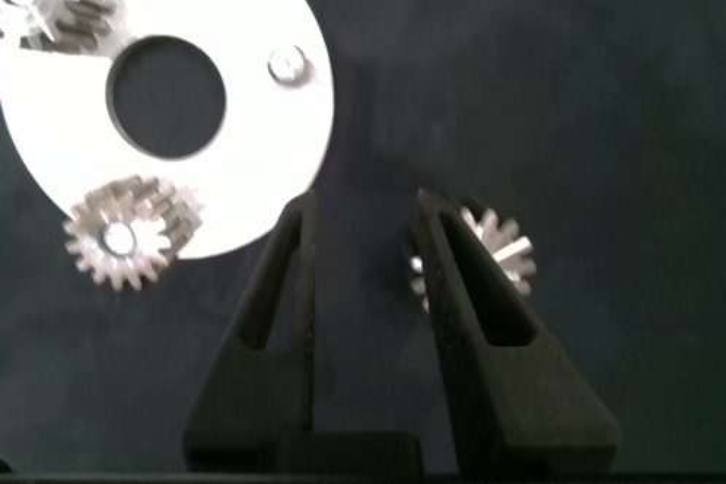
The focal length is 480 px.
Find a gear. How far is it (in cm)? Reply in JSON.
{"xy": [134, 223], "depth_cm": 18.4}
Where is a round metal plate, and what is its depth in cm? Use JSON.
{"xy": [225, 6], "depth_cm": 18.2}
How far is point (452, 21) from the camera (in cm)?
18.9
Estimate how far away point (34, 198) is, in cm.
21.5
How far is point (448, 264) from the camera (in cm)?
9.6
